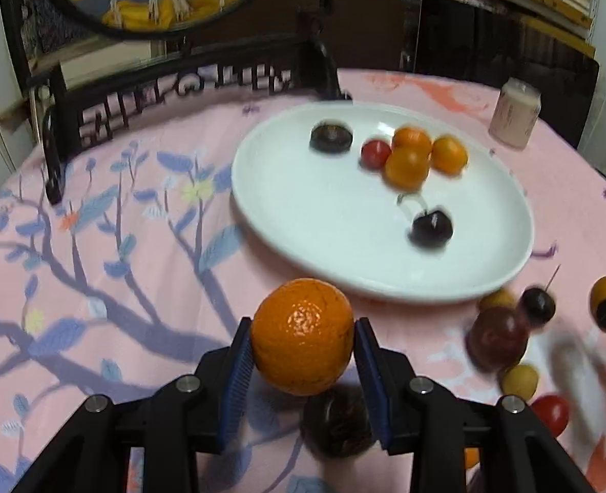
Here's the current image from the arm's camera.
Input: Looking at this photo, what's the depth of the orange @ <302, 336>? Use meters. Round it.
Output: Around 0.11 metres
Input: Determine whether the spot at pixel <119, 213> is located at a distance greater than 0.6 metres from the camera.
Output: Nope
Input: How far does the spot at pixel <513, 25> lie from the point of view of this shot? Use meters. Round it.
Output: Around 1.30 metres
